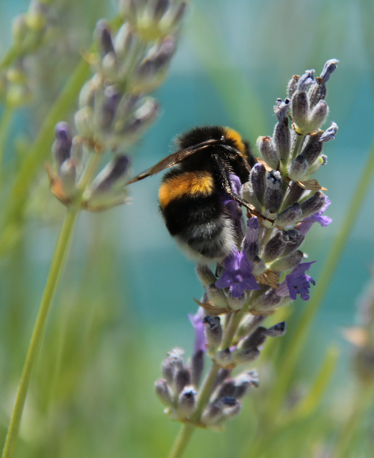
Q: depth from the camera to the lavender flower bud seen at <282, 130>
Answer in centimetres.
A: 9.1 centimetres.
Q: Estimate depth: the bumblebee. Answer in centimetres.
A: 10.6 centimetres.
